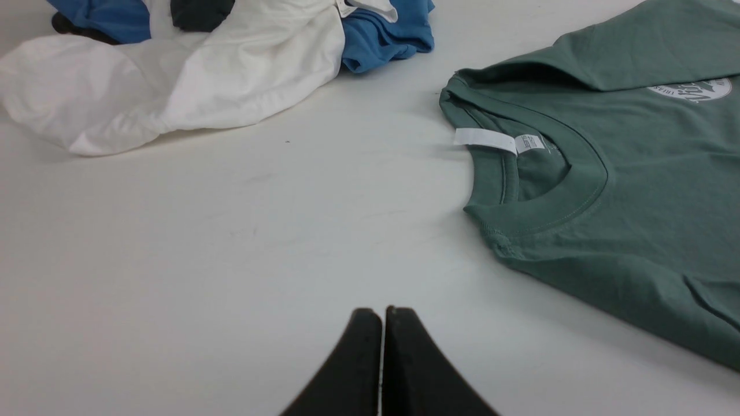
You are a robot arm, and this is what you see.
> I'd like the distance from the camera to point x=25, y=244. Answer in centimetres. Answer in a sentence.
From the lens, point x=25, y=244 is about 33.9 cm away.
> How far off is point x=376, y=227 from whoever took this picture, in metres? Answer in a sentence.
The distance from the camera to point x=376, y=227 is 0.344 m.
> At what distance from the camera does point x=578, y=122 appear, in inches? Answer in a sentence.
In this image, the depth of point x=578, y=122 is roughly 16.0 in.
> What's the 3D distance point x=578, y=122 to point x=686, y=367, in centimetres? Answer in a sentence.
The segment joining point x=578, y=122 and point x=686, y=367 has a length of 20.6 cm.
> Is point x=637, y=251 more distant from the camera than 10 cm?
Yes.
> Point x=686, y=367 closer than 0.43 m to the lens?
Yes.
